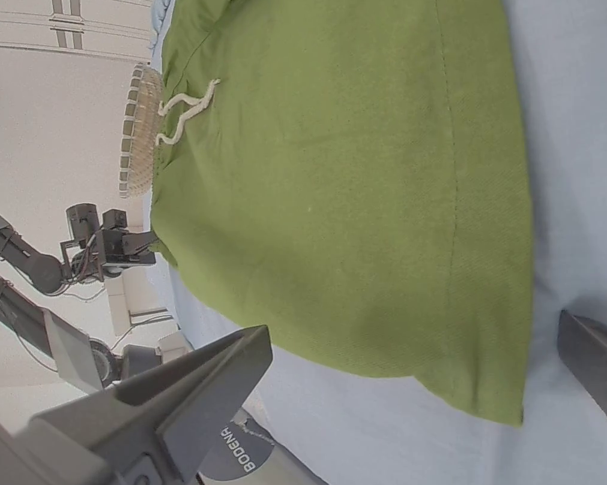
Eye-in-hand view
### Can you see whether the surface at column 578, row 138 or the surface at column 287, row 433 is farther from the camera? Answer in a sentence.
Of the surface at column 578, row 138 and the surface at column 287, row 433, the more remote from the camera is the surface at column 287, row 433.

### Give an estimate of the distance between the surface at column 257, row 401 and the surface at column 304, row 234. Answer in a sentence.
The Euclidean distance from the surface at column 257, row 401 to the surface at column 304, row 234 measures 0.189 m.

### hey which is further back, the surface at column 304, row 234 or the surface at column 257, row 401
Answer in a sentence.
Depth comparison of the surface at column 304, row 234 and the surface at column 257, row 401: the farther is the surface at column 257, row 401.

